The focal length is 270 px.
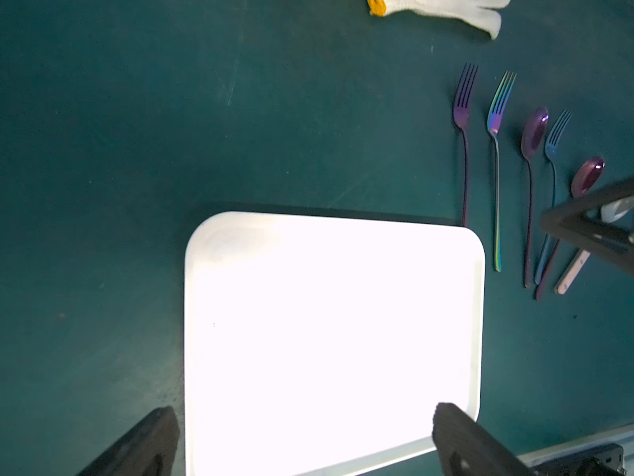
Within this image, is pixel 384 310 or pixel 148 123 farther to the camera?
pixel 384 310

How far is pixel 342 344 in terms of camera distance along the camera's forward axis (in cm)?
24.8

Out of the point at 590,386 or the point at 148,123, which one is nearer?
the point at 148,123

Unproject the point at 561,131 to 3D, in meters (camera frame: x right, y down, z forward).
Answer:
(0.324, -0.132, 0.379)

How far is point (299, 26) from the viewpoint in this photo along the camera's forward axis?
0.24 m

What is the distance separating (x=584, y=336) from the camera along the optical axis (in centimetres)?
40.2

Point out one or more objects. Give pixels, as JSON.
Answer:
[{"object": "white glove", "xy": [444, 10]}]

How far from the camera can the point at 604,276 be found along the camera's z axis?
0.42 m

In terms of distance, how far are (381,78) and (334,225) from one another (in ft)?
0.47

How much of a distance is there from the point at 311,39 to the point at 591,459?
655mm

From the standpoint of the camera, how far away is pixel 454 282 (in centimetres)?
30.3

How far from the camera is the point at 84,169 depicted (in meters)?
0.18

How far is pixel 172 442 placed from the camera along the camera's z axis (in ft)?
0.27

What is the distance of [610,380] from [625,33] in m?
0.49

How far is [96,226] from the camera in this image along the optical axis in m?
0.18

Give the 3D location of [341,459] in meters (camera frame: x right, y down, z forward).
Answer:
(0.023, 0.199, 0.245)

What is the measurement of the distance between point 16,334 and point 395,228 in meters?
0.30

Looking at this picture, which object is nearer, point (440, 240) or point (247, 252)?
point (247, 252)
